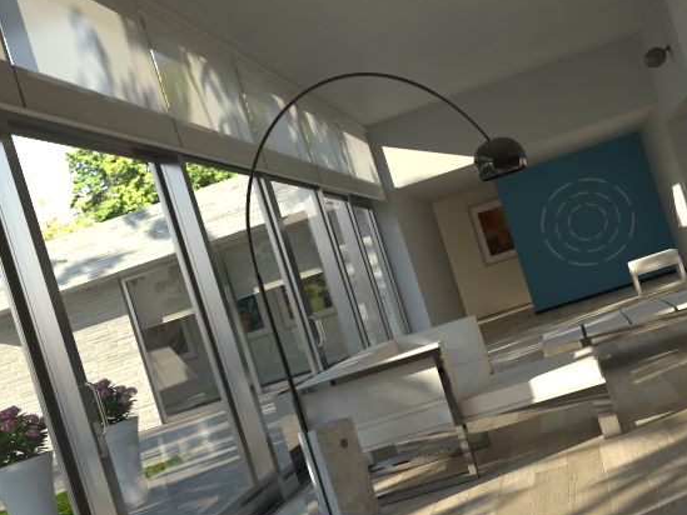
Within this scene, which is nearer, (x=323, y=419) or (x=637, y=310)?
(x=323, y=419)

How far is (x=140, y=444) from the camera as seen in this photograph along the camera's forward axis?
4.95 meters

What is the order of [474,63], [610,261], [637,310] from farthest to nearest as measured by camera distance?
[610,261] > [474,63] > [637,310]

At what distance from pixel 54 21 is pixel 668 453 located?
3287 mm

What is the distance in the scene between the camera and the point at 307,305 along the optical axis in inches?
322

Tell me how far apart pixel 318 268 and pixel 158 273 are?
3.41 meters

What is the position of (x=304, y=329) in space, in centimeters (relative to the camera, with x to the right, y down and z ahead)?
(-28, 52, 804)

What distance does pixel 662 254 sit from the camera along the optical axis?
13701 millimetres

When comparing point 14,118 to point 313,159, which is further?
point 313,159

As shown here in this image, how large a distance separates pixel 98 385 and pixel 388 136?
9.47 metres

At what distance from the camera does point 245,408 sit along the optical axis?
626cm

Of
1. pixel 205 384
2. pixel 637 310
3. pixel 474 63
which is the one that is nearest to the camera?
pixel 205 384

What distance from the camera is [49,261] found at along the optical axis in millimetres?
4553

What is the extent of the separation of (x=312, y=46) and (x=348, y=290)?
2.24 meters

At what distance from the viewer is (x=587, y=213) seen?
54.9 feet

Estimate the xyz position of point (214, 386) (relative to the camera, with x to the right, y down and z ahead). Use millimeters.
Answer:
(-707, 712, 6109)

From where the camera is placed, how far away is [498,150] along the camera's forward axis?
5699mm

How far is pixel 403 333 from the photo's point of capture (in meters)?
13.5

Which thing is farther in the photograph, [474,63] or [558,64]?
[558,64]

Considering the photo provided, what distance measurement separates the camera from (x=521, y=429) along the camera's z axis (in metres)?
6.20

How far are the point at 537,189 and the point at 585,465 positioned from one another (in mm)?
12498

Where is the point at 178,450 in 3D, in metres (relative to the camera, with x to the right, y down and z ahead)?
(-0.79, 0.93, 5.34)

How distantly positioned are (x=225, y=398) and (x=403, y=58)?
17.0 ft
